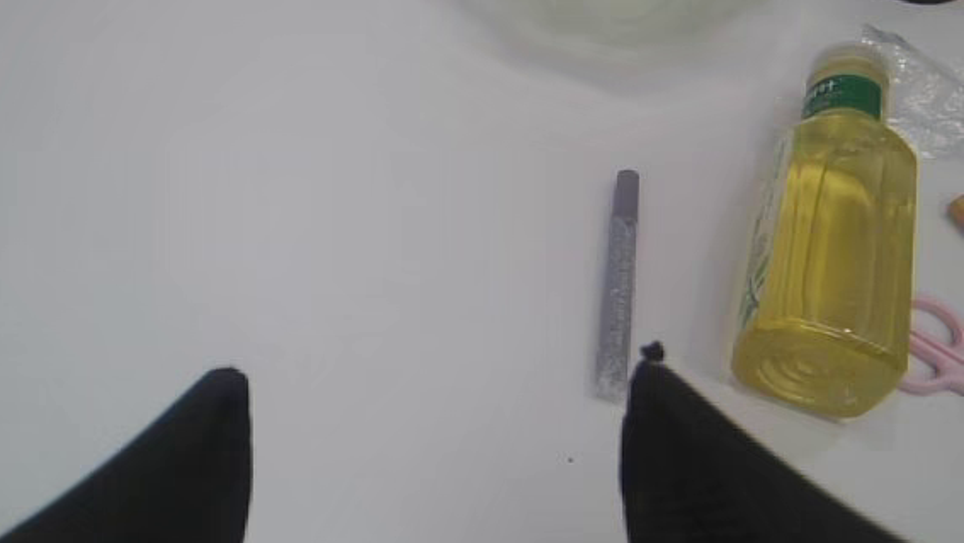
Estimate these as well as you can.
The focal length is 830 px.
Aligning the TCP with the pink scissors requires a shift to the right.
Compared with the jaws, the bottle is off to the right.
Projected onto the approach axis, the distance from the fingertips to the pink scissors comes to 23.6 centimetres.
